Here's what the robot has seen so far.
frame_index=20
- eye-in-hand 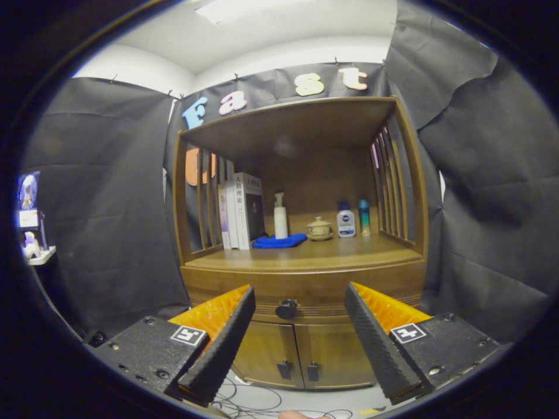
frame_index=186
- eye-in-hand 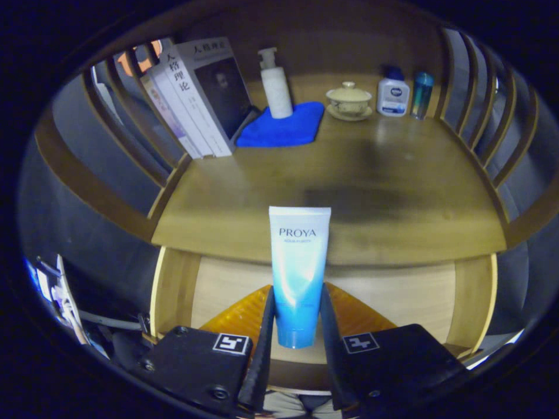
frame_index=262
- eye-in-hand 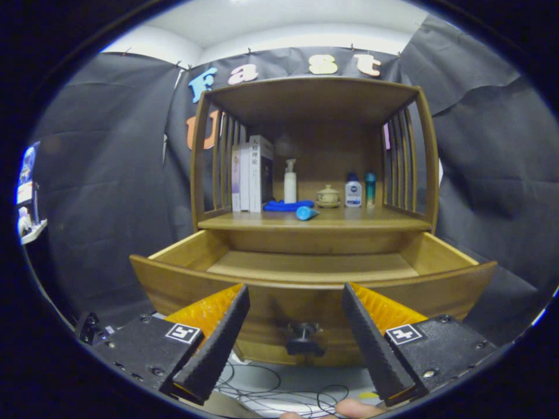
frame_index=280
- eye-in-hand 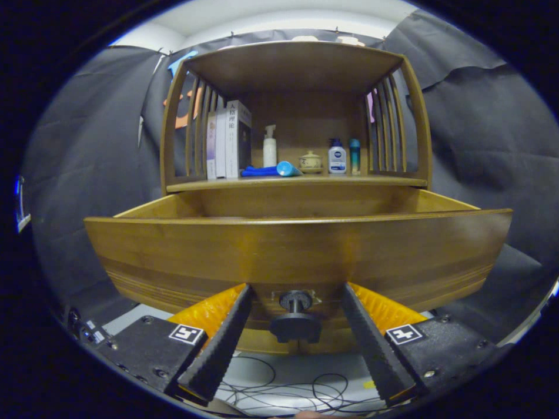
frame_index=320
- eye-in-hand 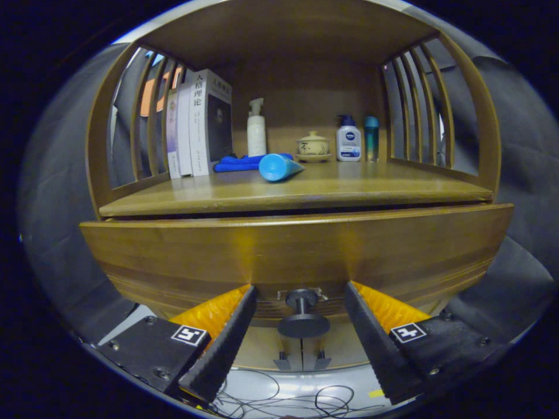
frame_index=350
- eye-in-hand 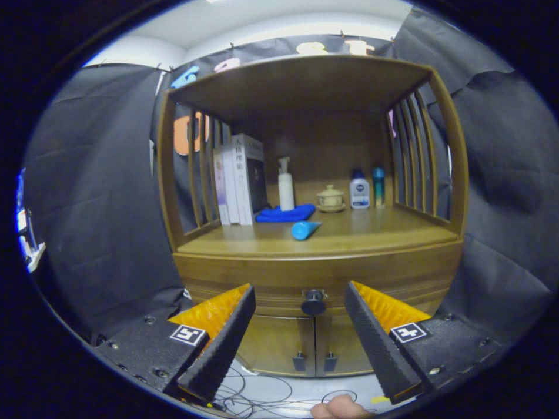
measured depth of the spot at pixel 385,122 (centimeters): 48.5
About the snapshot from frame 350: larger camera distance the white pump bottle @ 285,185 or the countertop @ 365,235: white pump bottle
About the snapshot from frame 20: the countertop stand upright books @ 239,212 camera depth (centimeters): 57.6
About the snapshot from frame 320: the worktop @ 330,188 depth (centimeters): 15.7
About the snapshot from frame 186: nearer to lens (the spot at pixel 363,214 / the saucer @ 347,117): spot at pixel 363,214
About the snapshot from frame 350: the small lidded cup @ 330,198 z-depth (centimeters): 51.8
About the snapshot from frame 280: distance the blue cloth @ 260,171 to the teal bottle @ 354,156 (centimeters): 33.6
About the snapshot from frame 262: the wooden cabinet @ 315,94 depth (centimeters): 42.1
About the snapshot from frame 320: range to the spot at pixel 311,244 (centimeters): 12.5
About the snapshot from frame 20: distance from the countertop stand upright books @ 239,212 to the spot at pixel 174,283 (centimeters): 95.1
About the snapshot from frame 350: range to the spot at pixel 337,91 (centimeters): 36.9
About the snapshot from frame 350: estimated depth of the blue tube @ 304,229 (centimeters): 32.3
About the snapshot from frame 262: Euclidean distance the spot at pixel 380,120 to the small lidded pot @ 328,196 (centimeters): 37.9
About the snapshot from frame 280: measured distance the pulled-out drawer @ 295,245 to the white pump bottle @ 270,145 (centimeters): 53.9
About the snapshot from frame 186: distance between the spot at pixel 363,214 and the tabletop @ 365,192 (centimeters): 3.5
